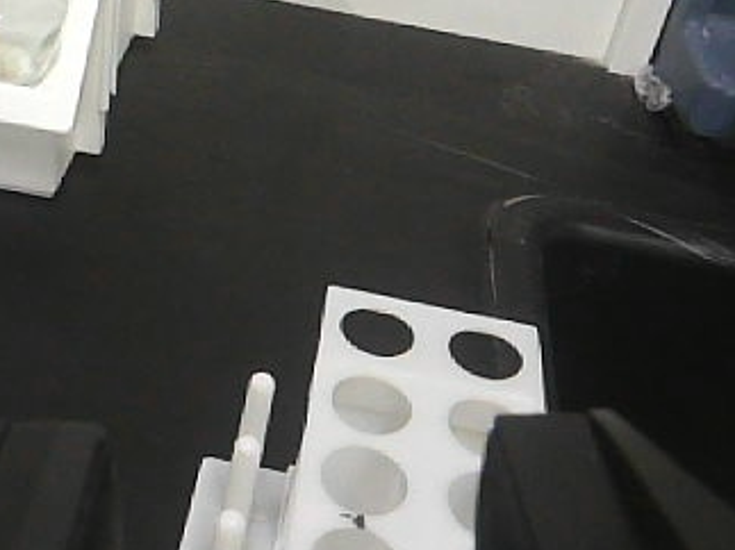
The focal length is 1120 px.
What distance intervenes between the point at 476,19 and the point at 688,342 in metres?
0.299

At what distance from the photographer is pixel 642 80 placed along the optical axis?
72.6 cm

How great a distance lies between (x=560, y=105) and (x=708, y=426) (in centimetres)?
26.1

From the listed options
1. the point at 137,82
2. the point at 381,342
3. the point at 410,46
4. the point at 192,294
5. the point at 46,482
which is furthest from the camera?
the point at 410,46

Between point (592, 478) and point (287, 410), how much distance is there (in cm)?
34.9

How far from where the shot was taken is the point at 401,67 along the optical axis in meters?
0.703

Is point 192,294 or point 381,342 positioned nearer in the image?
point 381,342

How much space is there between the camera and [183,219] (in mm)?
538

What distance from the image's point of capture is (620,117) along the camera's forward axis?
70.1 cm

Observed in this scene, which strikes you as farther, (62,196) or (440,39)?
(440,39)

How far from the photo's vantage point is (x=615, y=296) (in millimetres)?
559

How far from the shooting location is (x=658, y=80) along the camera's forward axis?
2.329 feet

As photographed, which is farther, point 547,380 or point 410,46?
point 410,46

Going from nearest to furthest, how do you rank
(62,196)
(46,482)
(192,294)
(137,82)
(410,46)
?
1. (46,482)
2. (192,294)
3. (62,196)
4. (137,82)
5. (410,46)

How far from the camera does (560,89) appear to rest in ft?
2.347

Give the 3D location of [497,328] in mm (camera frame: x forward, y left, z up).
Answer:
(364, -41, -17)

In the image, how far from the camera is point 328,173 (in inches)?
23.29

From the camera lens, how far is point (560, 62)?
748 mm

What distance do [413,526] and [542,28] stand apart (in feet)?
1.716

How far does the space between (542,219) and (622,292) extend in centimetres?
6.0

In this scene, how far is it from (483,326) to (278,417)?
11.9cm

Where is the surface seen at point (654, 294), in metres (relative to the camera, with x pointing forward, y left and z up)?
(0.567, -0.140, -0.009)

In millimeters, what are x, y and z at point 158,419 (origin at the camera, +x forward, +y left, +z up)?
(435, 81, -56)
